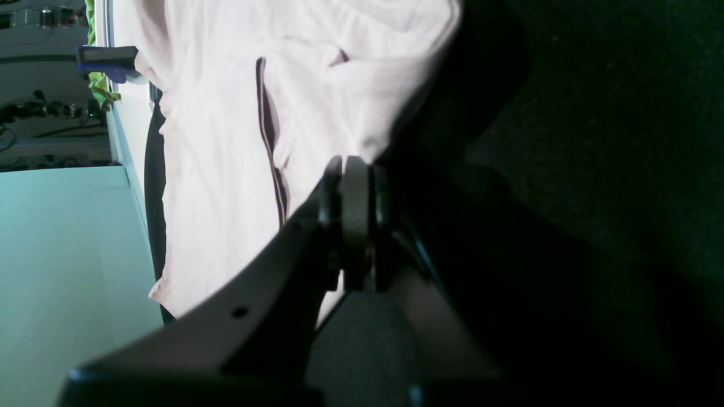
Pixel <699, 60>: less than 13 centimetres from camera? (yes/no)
yes
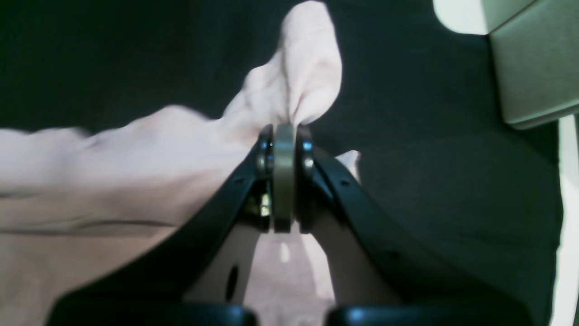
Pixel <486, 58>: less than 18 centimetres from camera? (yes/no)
no
